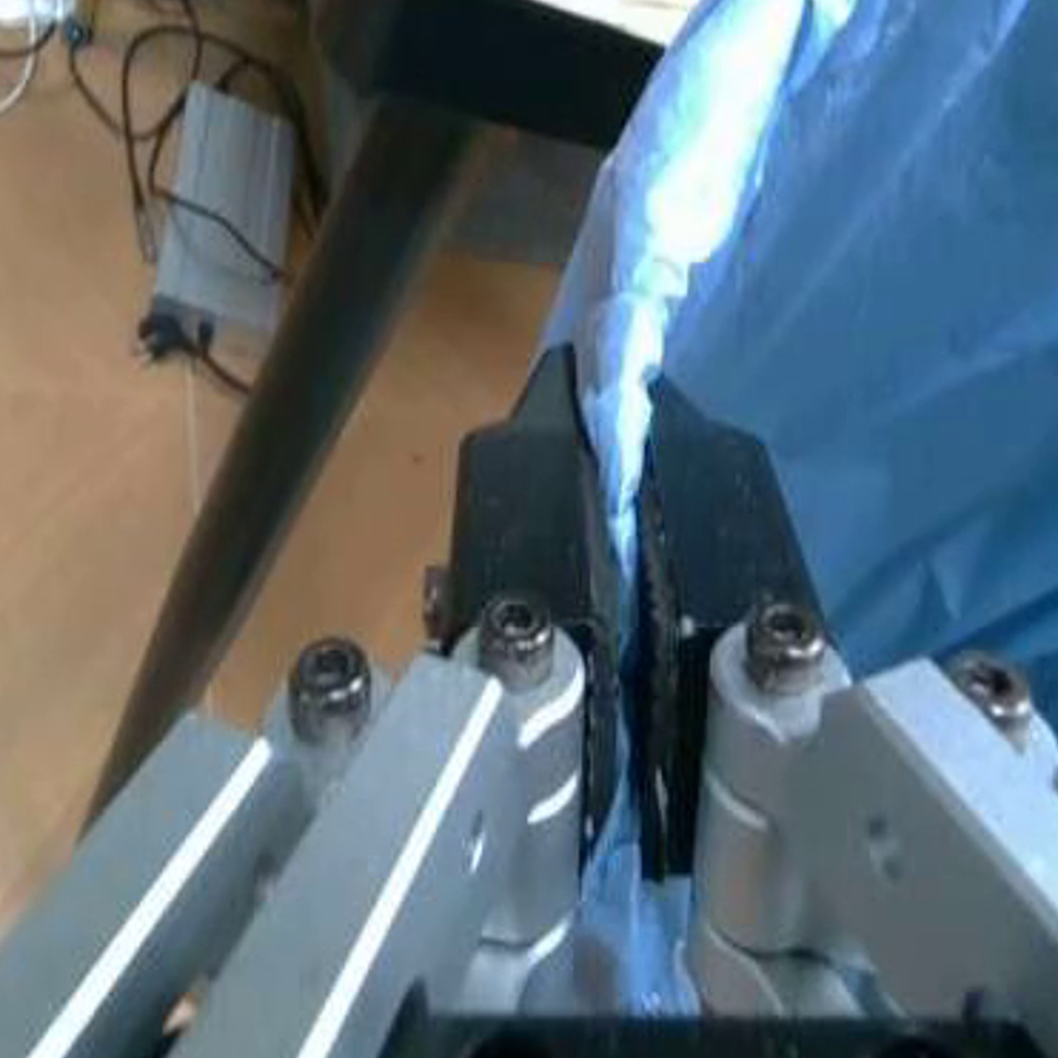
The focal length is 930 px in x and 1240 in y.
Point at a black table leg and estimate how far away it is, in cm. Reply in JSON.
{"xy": [392, 201], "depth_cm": 37.3}
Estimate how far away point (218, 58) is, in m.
1.218
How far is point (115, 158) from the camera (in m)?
1.077
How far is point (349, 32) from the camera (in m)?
0.251
